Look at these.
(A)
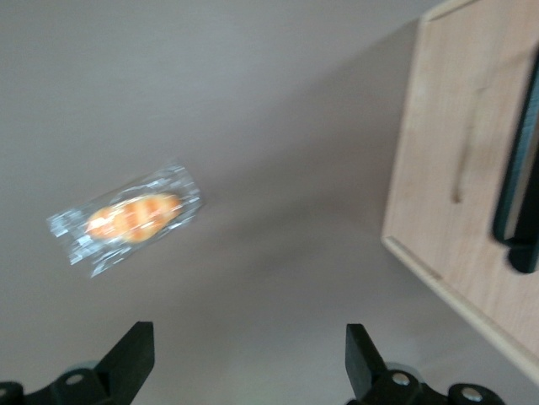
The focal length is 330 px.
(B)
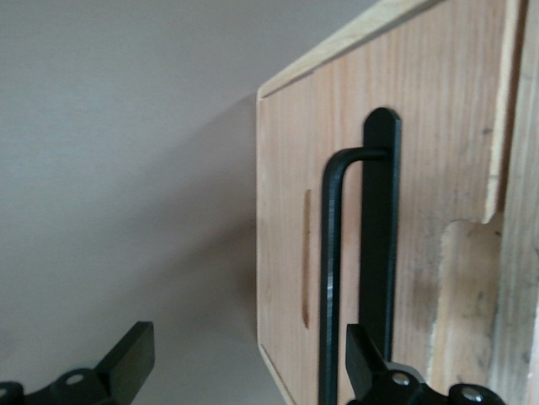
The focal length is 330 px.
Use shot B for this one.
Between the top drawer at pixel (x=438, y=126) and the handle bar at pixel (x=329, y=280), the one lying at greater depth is the handle bar.
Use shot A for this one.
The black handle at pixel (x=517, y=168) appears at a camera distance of 24.7 cm.
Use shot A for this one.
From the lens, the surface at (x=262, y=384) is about 56.3 cm away.
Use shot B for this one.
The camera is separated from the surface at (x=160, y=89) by 35.3 cm.
